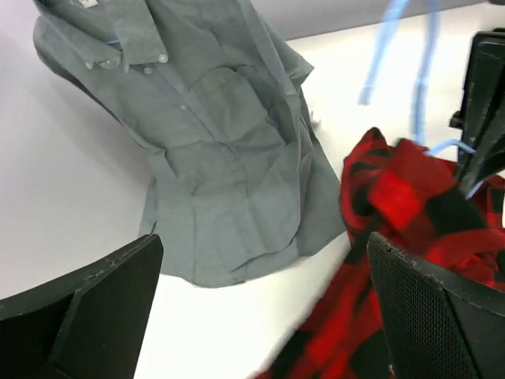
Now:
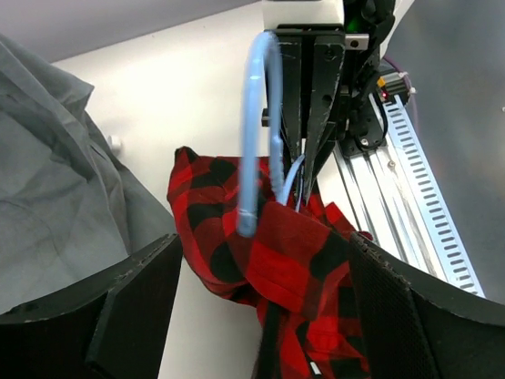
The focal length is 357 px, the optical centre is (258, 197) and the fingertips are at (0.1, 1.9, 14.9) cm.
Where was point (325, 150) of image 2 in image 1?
out of view
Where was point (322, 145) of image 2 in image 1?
[501, 150]
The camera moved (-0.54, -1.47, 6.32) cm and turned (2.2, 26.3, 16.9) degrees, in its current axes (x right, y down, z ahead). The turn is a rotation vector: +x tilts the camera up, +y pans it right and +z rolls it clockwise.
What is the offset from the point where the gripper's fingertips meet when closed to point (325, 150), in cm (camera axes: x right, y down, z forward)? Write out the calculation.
In image 1: out of view, so can't triangulate
Depth ≈ 31.2 cm
Right of the camera = (x - centre x) * depth / focal length = (325 - 258) * 31.2 / 357 = 5.9 cm
Down from the camera = (y - centre y) * depth / focal length = (150 - 197) * 31.2 / 357 = -4.1 cm
Offset = (right, down, depth) - fingertips = (5.9, -4.1, 31.2) - (0.1, 1.9, 14.9) = (5.8, -6.0, 16.3) cm
Would closing now pinch that exact spot? no
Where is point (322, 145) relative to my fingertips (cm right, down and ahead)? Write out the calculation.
In image 1: (501, 150)
Lens distortion: too large to triangulate
Depth ≈ 29.2 cm
Right of the camera = (x - centre x) * depth / focal length = (322 - 258) * 29.2 / 357 = 5.2 cm
Down from the camera = (y - centre y) * depth / focal length = (145 - 197) * 29.2 / 357 = -4.3 cm
Offset = (right, down, depth) - fingertips = (5.2, -4.3, 29.2) - (0.1, 1.9, 14.9) = (5.1, -6.2, 14.3) cm
Would closing now pinch that exact spot? no
